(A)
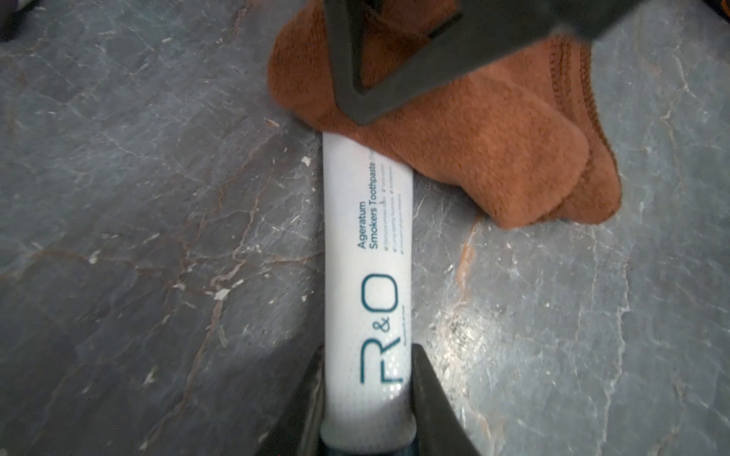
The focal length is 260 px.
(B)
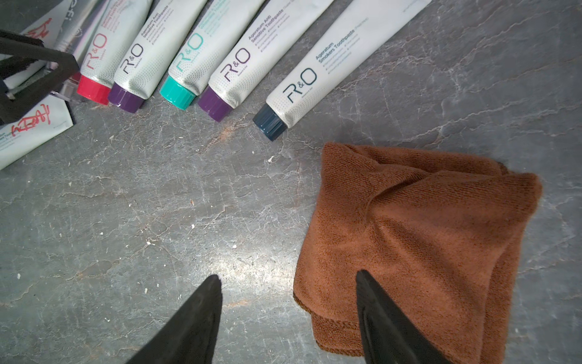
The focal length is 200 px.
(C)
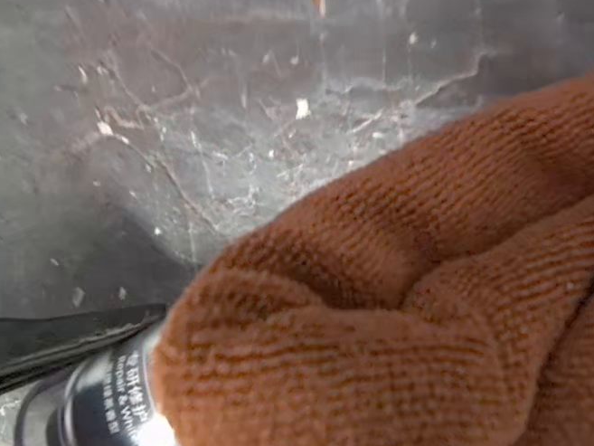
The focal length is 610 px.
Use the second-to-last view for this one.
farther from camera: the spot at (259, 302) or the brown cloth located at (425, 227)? The spot at (259, 302) is farther.
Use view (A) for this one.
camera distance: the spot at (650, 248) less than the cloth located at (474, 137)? No
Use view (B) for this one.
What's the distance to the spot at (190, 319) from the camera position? 6.2 centimeters.
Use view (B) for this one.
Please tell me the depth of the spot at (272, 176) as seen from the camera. It's about 20.5 centimeters away.
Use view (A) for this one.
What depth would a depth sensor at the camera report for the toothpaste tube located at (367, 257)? Close to 8.9 centimeters.
